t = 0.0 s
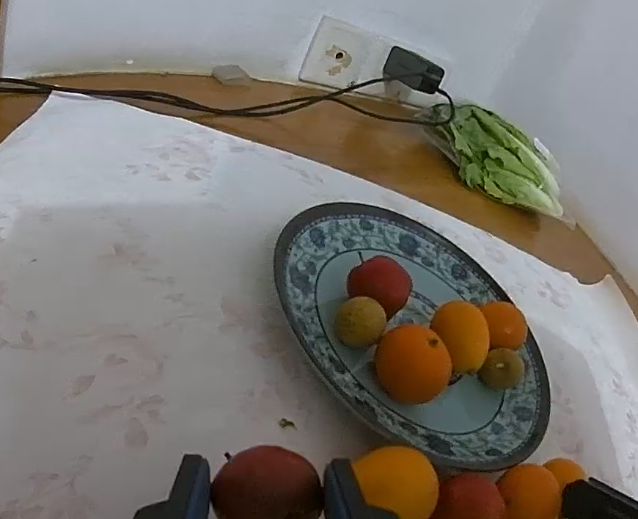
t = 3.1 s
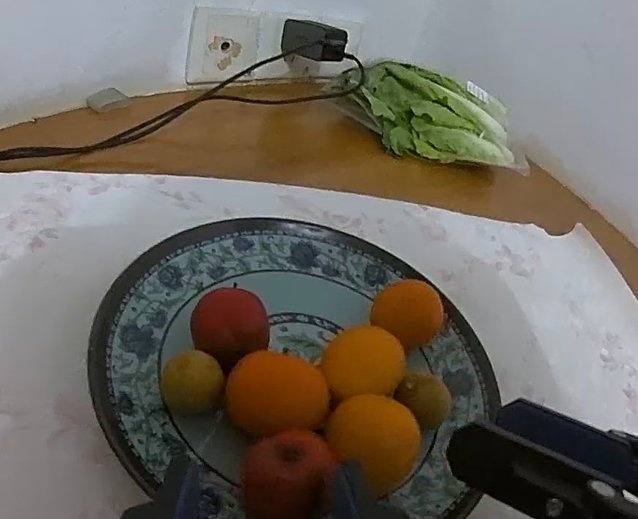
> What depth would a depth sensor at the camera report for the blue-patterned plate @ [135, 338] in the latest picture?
around 0.165 m
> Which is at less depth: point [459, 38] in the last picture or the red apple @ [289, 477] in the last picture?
the red apple @ [289, 477] in the last picture
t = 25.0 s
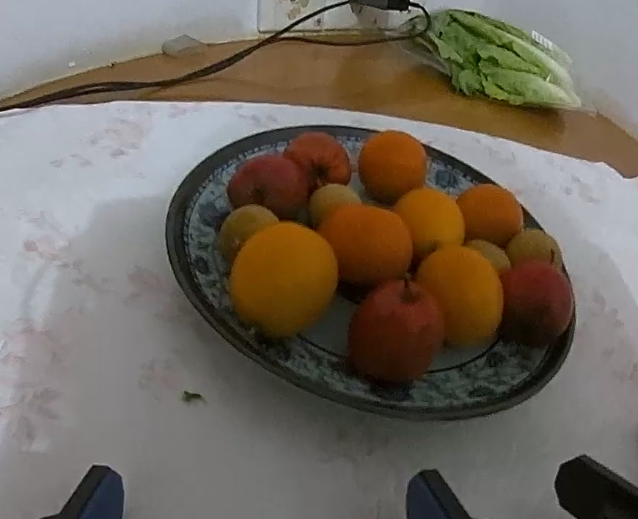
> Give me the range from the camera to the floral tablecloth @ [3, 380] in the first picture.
around 0.126 m
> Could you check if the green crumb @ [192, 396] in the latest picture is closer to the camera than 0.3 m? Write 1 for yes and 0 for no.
1
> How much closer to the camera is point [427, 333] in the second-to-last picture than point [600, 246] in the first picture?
0.442 m
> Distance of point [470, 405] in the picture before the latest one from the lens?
around 0.187 m
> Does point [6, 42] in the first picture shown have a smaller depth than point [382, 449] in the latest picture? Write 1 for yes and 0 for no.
0
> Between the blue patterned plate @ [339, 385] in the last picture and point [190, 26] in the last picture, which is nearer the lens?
the blue patterned plate @ [339, 385] in the last picture
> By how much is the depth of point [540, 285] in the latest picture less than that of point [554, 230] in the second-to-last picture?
0.282 m
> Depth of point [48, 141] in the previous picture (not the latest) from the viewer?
around 0.308 m
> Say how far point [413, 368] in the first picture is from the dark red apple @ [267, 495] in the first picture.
around 0.096 m
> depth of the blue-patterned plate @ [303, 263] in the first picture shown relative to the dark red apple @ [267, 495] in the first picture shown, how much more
around 0.127 m
